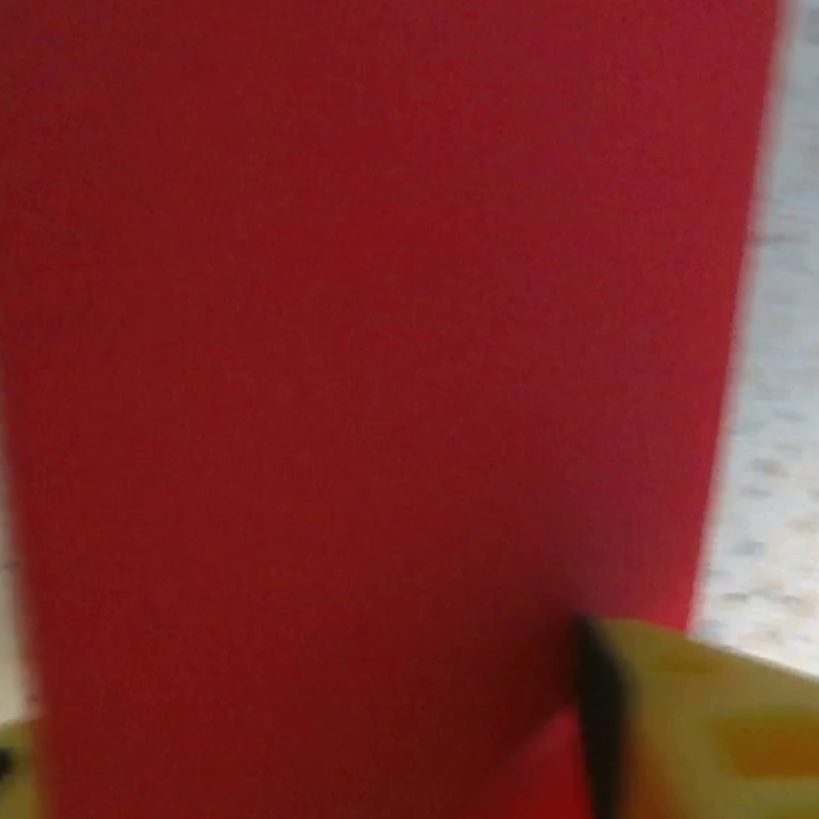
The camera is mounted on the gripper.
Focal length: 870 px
gripper line-up move for the red sheet at (368, 98)	0 inches left, 2 inches up
measured depth of the red sheet at (368, 98)	3 inches
